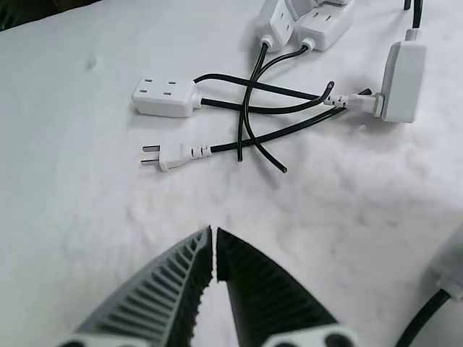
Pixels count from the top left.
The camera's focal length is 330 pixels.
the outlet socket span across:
2.9 cm.
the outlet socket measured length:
5.6 cm.
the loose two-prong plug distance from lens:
23.9 cm.
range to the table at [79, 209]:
24.4 cm.
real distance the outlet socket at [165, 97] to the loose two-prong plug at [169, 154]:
5.1 cm.
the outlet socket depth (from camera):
26.0 cm.
